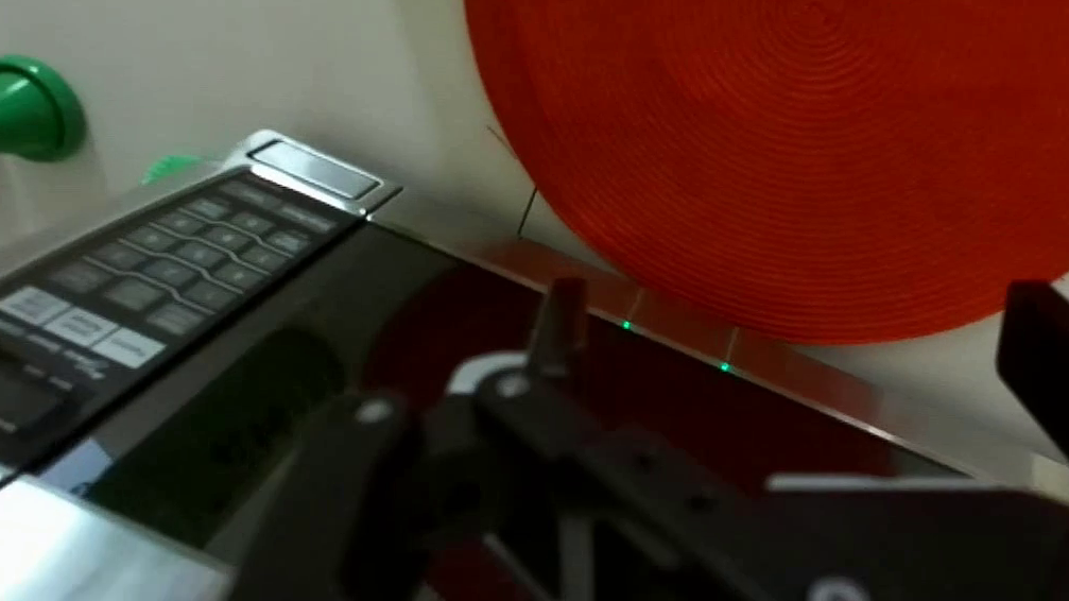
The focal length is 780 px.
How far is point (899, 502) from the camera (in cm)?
9.3
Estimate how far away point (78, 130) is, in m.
0.505
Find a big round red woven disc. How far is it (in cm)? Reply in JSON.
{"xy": [859, 50], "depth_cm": 38.5}
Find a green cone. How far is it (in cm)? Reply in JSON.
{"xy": [24, 103], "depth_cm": 48.1}
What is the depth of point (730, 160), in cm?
42.1
